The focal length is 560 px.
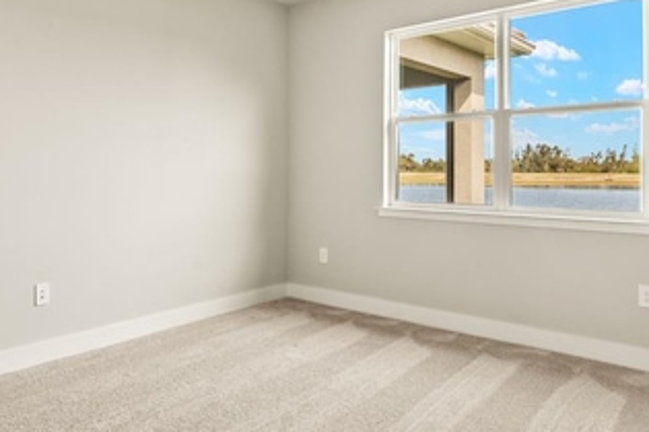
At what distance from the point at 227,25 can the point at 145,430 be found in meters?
2.99

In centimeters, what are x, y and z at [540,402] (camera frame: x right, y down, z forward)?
(99, 86, 288)

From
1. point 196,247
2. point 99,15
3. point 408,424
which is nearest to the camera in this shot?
point 408,424

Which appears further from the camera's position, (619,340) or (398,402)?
(619,340)

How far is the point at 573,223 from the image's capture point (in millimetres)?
3542

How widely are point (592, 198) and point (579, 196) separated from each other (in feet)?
0.21

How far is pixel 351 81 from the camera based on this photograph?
174 inches

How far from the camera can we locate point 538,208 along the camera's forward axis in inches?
147

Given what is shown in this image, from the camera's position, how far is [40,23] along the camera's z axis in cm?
292

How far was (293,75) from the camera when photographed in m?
4.74

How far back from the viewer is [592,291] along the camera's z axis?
3530mm

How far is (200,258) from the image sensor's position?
13.3ft

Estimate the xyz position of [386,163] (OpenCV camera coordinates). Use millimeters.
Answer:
(434, -409, 4315)

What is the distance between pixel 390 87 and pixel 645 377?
239 centimetres

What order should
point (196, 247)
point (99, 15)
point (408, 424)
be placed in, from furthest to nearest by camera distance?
point (196, 247) > point (99, 15) > point (408, 424)

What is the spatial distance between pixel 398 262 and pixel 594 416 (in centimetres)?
173

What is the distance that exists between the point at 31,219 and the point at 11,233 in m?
0.14

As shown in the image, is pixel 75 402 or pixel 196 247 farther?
pixel 196 247

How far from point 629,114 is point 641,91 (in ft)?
0.45

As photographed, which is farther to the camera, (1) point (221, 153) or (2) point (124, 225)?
(1) point (221, 153)

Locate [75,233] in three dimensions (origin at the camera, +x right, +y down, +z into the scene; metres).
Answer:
(-1.51, 0.10, 3.20)

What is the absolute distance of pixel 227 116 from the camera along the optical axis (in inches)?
166

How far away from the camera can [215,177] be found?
415cm
